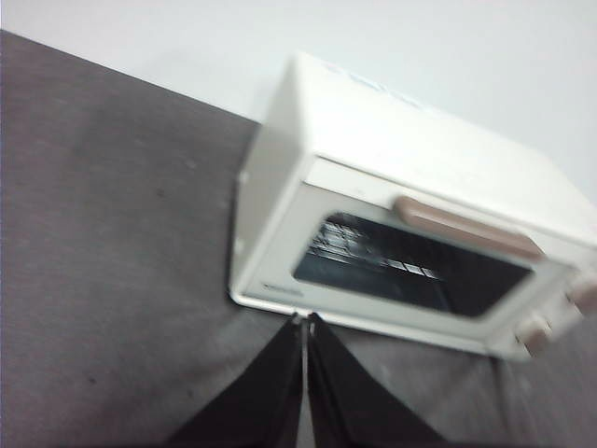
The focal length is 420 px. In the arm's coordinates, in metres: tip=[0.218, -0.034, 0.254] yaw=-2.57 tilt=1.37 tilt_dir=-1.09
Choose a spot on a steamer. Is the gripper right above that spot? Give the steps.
Steamer: pixel (411, 205)
Going straight down, the gripper lands: below the image
Error right in the image: about 0.100 m
Error up in the image: about 0.184 m
Image right, in the arm's axes = (cos(yaw), sin(yaw)) = (cos(-2.57), sin(-2.57)) = (-0.841, -0.541)
Image up, in the arm's axes = (-sin(yaw), cos(yaw)) = (0.541, -0.841)
Move = error right * image right + error up * image up = 0.100 * (-0.841, -0.541) + 0.184 * (0.541, -0.841) = (0.015, -0.209) m
Target = tip + move = (0.218, -0.034) + (0.015, -0.209) = (0.233, -0.243) m
Distance to move = sqrt(0.015^2 + (-0.209)^2) = 0.210 m
Lined up (within 0.02 m)? 0.210 >= 0.02, so no
